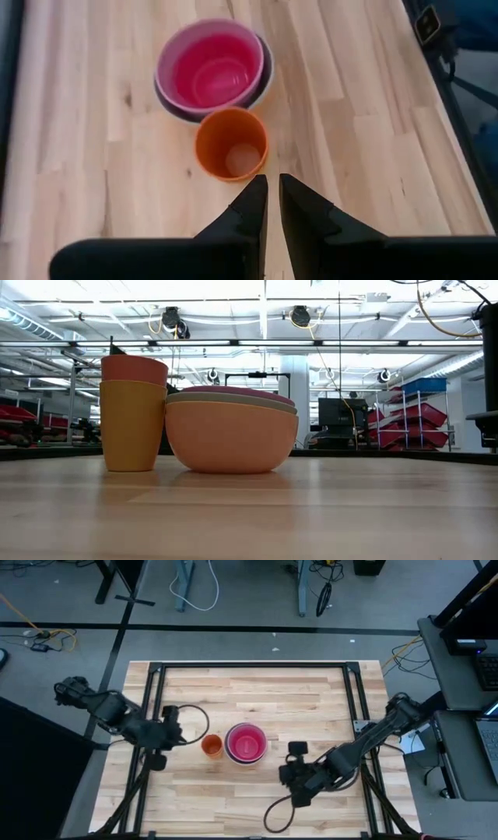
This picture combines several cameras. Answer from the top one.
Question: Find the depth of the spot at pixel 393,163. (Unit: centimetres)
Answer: About 36.7 cm.

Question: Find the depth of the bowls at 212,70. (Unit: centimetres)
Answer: About 40.4 cm.

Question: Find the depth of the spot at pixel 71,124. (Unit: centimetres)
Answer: About 43.9 cm.

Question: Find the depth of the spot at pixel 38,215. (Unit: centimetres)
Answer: About 40.2 cm.

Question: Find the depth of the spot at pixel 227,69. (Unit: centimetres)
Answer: About 40.0 cm.

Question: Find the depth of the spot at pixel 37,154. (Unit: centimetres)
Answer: About 43.0 cm.

